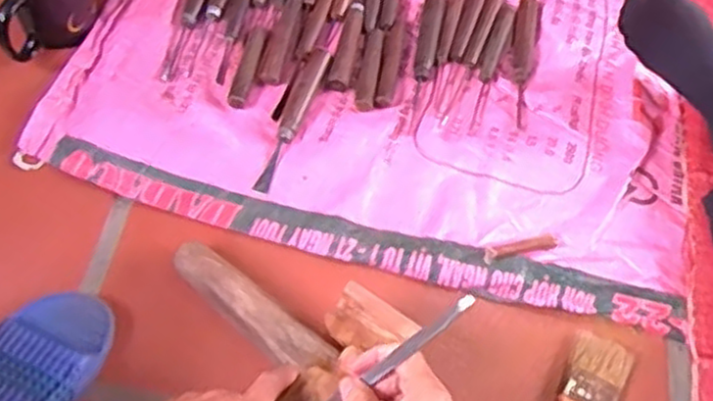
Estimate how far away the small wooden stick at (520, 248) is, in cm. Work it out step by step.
Endpoints: (483, 255), (557, 239)
Real size ≈ 7.0 cm
Size in the image = sqrt((557 - 483)^2 + (255 - 239)^2) = 76 px
Focal length ≈ 740 px
Depth = focal length * real size / size in the image = 740 * 7.0 / 76 = 68.2 cm
